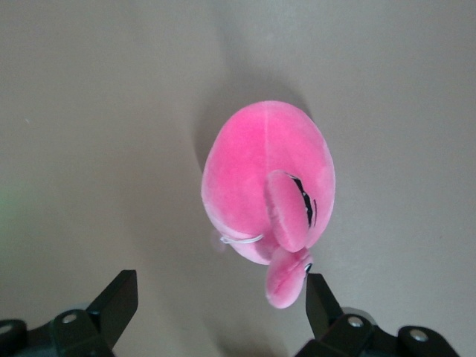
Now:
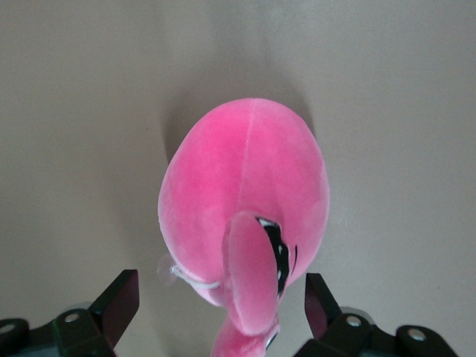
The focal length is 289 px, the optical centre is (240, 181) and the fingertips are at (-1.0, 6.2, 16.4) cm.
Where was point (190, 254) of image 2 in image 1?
[236, 218]
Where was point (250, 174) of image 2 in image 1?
[272, 151]
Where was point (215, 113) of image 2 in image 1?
[237, 115]
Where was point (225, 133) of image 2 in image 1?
[249, 127]
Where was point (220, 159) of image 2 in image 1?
[248, 145]
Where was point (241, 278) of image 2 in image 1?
[283, 205]
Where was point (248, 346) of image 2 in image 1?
[293, 267]
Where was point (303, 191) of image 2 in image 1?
[312, 159]
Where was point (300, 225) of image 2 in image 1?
[314, 184]
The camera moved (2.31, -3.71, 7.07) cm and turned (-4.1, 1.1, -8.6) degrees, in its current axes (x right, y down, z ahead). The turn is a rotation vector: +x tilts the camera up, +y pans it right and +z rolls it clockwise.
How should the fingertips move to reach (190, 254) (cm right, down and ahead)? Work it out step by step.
Same point in image 1: (236, 218)
Lens distortion: small
Without the rotation = (236, 218) rotated by (4.1, -1.1, 8.6) degrees = (227, 196)
Parallax in y = 196 - 254 = -58 px
Pixels from centre = 196 - 181 = 15 px
Depth = (focal length * move down - pixels from centre * move ahead) / parallax = (289 * (-3.71) - 15 * 7.07) / (-58) = (-1072.19 - 106.05) / (-58) = -1178.24 / (-58) = 20.3 cm
Right of the camera = (x - centre x) * depth / focal length = (190 - 240) * 20.3 / 289 = -3.5 cm
Down from the camera = (y - centre y) * depth / focal length = (254 - 181) * 20.3 / 289 = 5.1 cm
From the fingertips = (right, down, depth) - fingertips = (-3.5, 5.1, 20.3) - (-1.0, 6.2, 16.4) = (-2.5, -1.1, 3.9) cm
Would closing now pinch that exact spot? no
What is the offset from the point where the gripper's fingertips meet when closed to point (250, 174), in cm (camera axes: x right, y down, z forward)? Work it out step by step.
Same point in image 1: (272, 151)
Lens distortion: small
Without the rotation = (272, 151) rotated by (4.1, -1.1, 8.6) degrees = (272, 135)
Parallax in y = 135 - 174 = -39 px
Pixels from centre = 135 - 181 = -46 px
Depth = (focal length * move down - pixels from centre * move ahead) / parallax = (289 * (-3.71) - (-46) * 7.07) / (-39) = (-1072.19 - (-325.22)) / (-39) = -746.97 / (-39) = 19.2 cm
Right of the camera = (x - centre x) * depth / focal length = (250 - 240) * 19.2 / 289 = 0.7 cm
Down from the camera = (y - centre y) * depth / focal length = (174 - 181) * 19.2 / 289 = -0.5 cm
From the fingertips = (right, down, depth) - fingertips = (0.7, -0.5, 19.2) - (-1.0, 6.2, 16.4) = (1.7, -6.7, 2.8) cm
Would closing now pinch that exact spot? no
